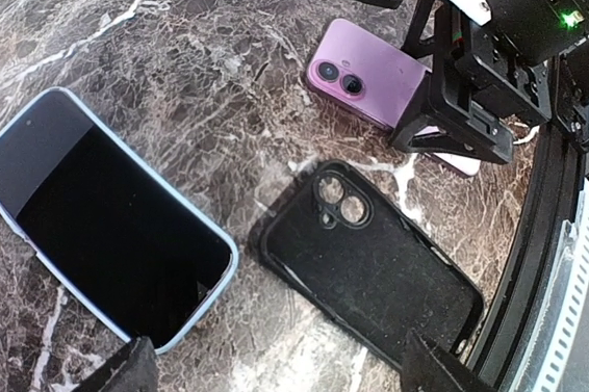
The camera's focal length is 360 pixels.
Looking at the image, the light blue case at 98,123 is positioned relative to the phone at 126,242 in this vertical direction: up.
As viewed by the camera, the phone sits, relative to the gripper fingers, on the left.
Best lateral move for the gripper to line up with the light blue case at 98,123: left.
